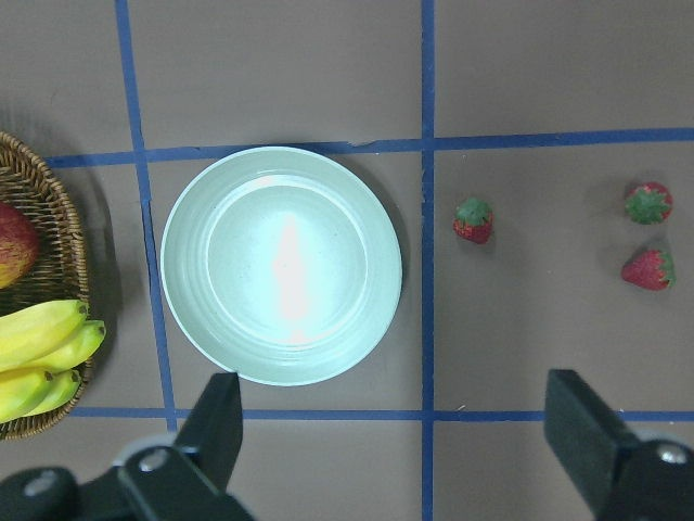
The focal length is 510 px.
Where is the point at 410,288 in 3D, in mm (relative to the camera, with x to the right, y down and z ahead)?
(46, 24, 428)

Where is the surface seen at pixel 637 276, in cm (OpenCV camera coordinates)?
(21.9, 1.3, 39.3)

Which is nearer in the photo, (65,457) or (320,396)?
(320,396)

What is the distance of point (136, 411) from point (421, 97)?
1.250 feet

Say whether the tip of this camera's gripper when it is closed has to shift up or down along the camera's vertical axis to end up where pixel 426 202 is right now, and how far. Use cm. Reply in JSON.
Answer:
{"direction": "up", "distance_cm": 8.5}

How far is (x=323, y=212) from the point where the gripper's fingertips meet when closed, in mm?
269

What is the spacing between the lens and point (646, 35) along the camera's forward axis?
37.3 cm

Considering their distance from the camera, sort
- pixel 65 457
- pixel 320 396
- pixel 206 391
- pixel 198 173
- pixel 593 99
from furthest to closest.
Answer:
pixel 65 457 → pixel 320 396 → pixel 198 173 → pixel 593 99 → pixel 206 391

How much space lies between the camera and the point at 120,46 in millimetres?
406

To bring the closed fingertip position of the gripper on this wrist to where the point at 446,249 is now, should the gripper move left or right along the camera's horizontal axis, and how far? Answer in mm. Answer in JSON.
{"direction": "right", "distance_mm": 63}

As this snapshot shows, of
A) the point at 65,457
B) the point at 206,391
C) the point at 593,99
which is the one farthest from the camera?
the point at 65,457

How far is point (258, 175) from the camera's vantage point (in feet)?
1.330

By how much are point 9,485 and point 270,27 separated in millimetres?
374

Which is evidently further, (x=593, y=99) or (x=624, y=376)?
(x=624, y=376)

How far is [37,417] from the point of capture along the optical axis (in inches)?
17.66

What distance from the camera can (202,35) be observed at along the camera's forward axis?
1.309 ft

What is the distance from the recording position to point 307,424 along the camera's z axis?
464 mm

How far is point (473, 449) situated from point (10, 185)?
0.464 meters

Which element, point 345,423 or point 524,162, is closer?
point 524,162

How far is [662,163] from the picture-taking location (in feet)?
1.285

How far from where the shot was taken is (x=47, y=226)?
17.22 inches

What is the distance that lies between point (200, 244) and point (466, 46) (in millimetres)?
264

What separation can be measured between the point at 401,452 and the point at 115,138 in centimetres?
37.0

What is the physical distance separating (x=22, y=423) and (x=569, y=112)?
21.05 inches

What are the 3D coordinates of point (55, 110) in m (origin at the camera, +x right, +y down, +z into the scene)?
(-0.250, -0.124, 0.421)

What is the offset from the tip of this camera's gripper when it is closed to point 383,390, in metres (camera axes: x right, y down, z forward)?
(0.013, 0.077, 0.291)

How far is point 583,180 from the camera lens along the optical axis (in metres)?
0.399
